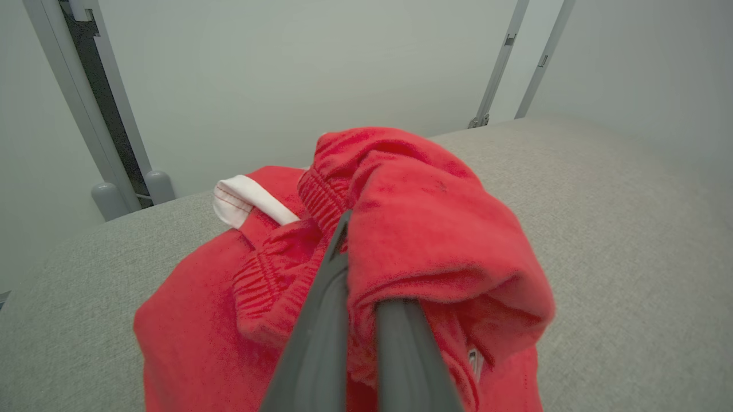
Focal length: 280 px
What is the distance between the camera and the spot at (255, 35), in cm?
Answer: It's about 48.3 cm away.
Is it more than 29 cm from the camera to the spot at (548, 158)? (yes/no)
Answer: Yes
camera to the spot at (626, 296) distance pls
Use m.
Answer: I'd say 0.226 m.
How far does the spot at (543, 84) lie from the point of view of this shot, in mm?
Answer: Somewhere near 943 mm.
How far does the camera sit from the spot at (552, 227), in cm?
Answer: Close to 28.6 cm.
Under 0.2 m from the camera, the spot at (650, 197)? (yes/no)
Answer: No
